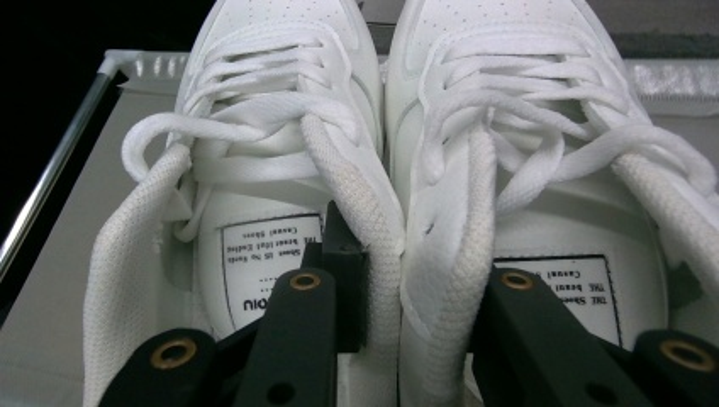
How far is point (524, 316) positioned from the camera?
61 millimetres

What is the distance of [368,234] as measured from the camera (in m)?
0.084

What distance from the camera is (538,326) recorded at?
59 millimetres

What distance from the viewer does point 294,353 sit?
0.175 feet

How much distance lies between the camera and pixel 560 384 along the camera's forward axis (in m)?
0.048

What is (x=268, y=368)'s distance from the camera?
50 millimetres

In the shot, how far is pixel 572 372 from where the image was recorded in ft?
0.163

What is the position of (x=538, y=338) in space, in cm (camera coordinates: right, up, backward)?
(2.8, -2.1, -5.6)

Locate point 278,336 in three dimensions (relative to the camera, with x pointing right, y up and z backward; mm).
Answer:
(-12, -21, -57)

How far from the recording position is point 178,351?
0.057 metres

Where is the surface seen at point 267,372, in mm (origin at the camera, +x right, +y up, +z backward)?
(-12, -23, -50)

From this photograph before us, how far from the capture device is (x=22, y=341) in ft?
0.981
